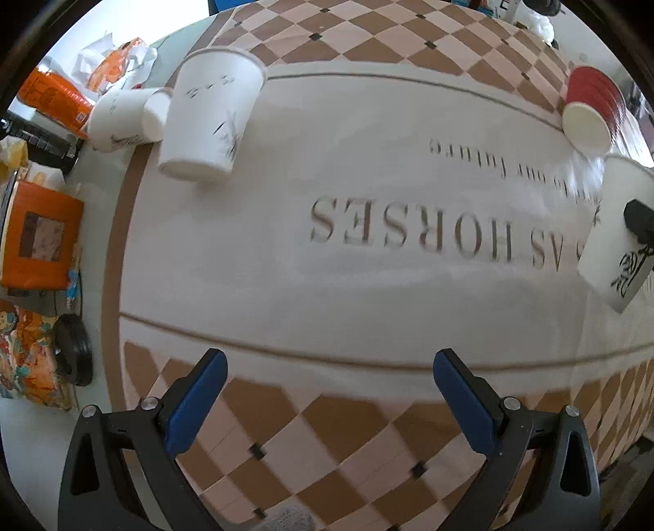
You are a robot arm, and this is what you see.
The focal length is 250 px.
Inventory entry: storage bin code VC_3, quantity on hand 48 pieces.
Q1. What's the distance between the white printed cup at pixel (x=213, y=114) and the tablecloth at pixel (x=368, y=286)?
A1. Straight line: 5.7 inches.

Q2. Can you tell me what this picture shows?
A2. A gripper's two dark jaws with blue pads reach over a table covering with a brown diamond pattern and lettering, with paper cups on it and orange packages along the left side.

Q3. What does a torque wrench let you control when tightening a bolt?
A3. It lets you control how much turning force is applied to the bolt.

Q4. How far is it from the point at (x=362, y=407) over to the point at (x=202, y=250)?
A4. About 6.0 inches.

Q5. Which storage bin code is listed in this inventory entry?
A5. The storage bin code is VC_3.

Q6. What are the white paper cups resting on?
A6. A patterned table covering

